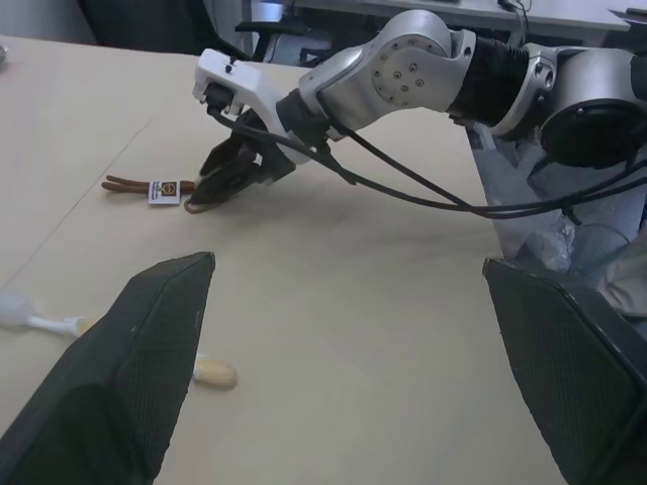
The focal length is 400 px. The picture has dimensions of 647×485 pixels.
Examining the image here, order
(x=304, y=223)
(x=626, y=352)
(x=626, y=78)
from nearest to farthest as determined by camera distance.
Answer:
(x=626, y=352) → (x=626, y=78) → (x=304, y=223)

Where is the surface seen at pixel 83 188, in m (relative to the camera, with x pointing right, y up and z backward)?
(-0.249, 0.058, -0.409)

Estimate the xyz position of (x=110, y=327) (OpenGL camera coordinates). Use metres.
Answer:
(-0.035, -0.014, -0.064)

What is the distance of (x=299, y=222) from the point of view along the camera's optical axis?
0.377 meters

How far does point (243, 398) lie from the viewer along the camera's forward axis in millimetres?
259

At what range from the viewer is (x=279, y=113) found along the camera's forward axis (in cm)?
33.4

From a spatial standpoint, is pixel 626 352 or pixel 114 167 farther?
pixel 114 167

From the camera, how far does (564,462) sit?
0.227ft

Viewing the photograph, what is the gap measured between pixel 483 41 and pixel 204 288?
0.948 ft

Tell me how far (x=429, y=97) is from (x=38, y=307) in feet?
1.115

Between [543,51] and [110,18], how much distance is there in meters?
0.963

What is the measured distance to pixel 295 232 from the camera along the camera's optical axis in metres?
0.367

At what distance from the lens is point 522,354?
82 millimetres

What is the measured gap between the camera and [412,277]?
0.336 m

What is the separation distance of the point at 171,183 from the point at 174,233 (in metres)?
0.068

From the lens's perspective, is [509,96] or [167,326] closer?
[167,326]

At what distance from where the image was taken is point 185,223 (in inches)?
14.78

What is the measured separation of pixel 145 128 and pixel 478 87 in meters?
0.398

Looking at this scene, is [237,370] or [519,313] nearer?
[519,313]

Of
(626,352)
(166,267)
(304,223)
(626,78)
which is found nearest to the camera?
(626,352)

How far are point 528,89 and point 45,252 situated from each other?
414 millimetres

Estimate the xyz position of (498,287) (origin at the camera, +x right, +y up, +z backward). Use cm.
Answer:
(4.2, -1.0, -9.5)

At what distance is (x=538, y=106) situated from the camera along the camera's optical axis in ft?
0.968
